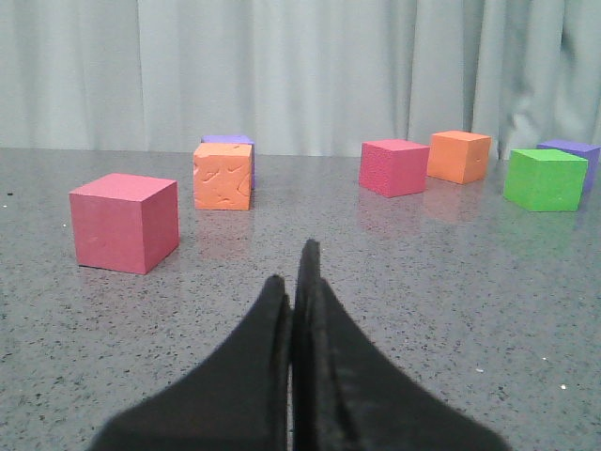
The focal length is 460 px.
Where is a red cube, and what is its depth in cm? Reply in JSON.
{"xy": [124, 213], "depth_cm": 34.9}
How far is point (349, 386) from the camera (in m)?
0.07
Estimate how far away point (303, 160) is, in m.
0.76
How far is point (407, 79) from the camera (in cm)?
76.6
